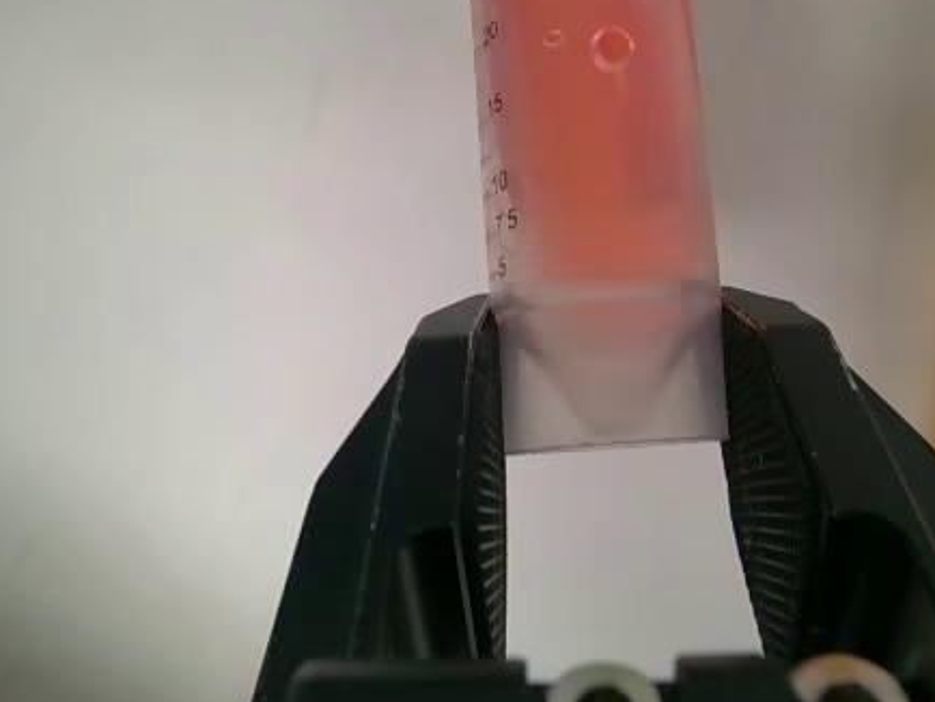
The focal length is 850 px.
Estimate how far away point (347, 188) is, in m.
0.19
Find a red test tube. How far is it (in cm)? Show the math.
Location: (591, 87)
Edge pixels: (479, 108), (698, 93)
Span in pixels = sqrt((698 - 479)**2 + (108 - 93)**2) = 220 px
Real span ~ 2.6 cm
Distance = focal length * real span / span in pixels = 850 * 2.6 / 220 = 10.0 cm
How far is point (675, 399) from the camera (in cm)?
9.4
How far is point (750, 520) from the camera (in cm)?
8.3
